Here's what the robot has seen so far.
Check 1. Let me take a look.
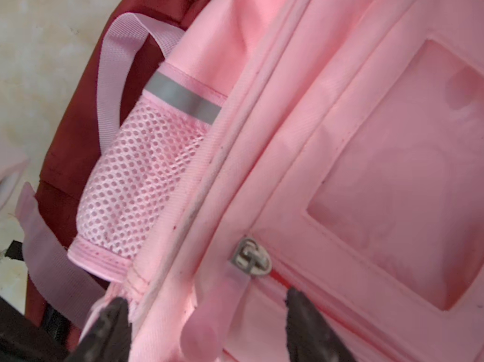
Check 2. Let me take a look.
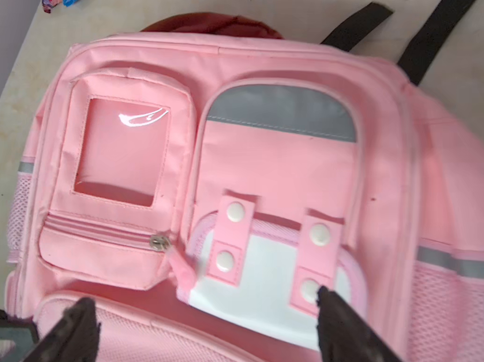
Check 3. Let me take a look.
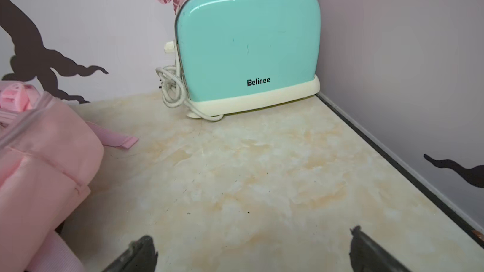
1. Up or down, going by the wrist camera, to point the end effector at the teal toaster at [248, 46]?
up
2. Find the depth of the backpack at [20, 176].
about 13.4 centimeters
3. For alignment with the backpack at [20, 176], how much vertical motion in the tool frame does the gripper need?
up: 0.4 centimeters
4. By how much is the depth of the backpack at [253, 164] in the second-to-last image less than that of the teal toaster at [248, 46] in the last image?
9.8 centimeters
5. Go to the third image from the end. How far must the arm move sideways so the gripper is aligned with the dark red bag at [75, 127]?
left: 10.1 centimeters
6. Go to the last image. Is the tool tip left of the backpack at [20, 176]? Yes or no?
no
